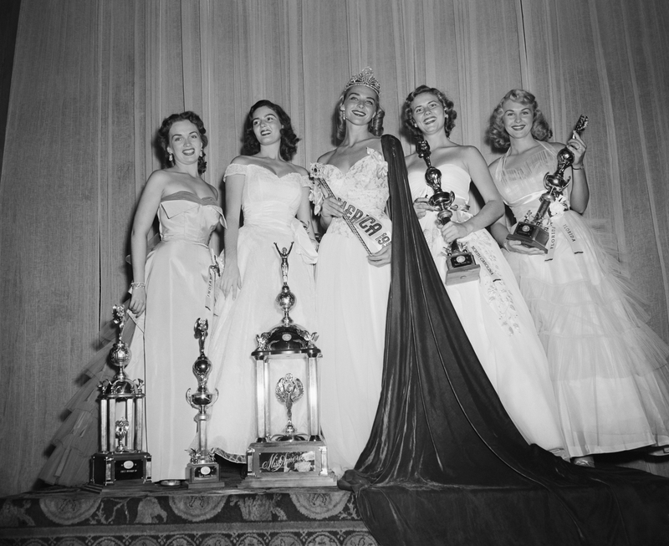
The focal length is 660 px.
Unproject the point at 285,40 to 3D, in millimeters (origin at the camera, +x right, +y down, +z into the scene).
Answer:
(-322, -1531, 4320)

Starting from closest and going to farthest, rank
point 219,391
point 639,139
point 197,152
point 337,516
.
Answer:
point 337,516 → point 219,391 → point 197,152 → point 639,139

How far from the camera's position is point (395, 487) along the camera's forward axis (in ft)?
7.13

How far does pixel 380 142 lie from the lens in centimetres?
312

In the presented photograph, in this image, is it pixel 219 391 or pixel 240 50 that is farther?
pixel 240 50

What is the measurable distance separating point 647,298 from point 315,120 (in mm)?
2279

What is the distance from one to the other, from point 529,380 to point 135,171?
8.92 feet

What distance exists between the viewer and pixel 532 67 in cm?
419

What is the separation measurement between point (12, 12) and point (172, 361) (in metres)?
2.75

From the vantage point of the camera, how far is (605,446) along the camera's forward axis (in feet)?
8.92

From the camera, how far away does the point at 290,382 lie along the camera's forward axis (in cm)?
256

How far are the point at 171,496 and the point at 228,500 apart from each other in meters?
0.21

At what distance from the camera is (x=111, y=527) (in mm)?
2217

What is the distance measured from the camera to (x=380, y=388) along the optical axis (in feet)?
8.78

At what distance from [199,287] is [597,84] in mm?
2818

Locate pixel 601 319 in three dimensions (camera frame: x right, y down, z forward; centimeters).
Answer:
(117, 21, 288)

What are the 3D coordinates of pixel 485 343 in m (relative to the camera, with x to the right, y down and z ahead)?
(0.63, 0.30, 2.76)

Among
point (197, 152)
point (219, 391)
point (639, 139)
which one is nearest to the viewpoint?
point (219, 391)

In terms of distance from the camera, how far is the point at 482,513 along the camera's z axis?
211cm

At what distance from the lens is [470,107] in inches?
164

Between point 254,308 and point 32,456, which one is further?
point 32,456

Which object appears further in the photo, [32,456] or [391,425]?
[32,456]

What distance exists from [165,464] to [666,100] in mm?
3579
